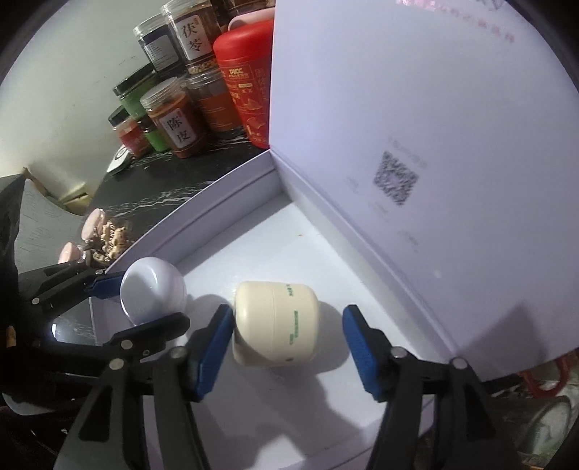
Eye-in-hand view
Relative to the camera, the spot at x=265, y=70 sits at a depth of 0.156 meters.
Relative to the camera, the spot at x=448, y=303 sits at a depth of 0.084 meters.
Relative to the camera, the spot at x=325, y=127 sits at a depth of 0.108 meters.
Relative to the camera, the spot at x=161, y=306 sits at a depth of 0.127 meters.
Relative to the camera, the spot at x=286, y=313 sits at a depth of 0.112 meters.
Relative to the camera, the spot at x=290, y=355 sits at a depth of 0.111 meters.
